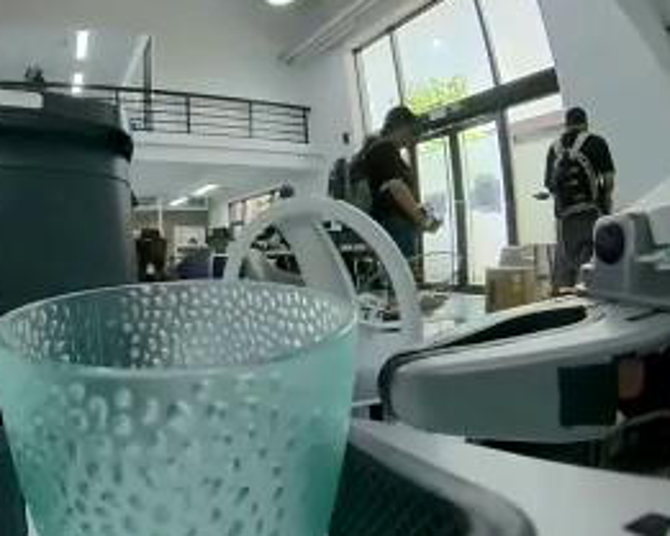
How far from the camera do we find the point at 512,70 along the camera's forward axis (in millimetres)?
5009

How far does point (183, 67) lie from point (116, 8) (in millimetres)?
1412

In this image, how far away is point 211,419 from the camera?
0.069 meters

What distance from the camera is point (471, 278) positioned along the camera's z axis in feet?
19.238

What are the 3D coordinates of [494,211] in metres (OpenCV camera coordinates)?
(2.189, -0.730, 5.541)

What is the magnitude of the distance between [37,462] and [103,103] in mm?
573

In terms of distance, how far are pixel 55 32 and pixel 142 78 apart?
5.126 ft

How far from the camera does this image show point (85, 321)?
10.3 centimetres

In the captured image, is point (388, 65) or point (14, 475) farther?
point (388, 65)

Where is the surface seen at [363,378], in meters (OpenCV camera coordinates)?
(0.082, 0.289, 1.061)

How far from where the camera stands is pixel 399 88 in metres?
6.389

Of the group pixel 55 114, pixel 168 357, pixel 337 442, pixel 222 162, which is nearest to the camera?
pixel 337 442

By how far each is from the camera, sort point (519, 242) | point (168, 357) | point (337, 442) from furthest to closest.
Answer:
point (519, 242)
point (168, 357)
point (337, 442)

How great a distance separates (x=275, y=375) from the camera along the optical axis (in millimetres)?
75

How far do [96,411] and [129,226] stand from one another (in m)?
0.622

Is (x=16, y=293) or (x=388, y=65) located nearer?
(x=16, y=293)

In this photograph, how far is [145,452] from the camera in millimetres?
64

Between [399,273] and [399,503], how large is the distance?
0.690 feet

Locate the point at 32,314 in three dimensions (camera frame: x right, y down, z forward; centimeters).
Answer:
(-8.6, 1.6, 8.9)

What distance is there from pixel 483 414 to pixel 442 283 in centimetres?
620.8

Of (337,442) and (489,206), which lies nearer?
(337,442)

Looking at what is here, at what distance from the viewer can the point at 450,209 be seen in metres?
6.010

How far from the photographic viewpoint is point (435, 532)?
0.078 meters
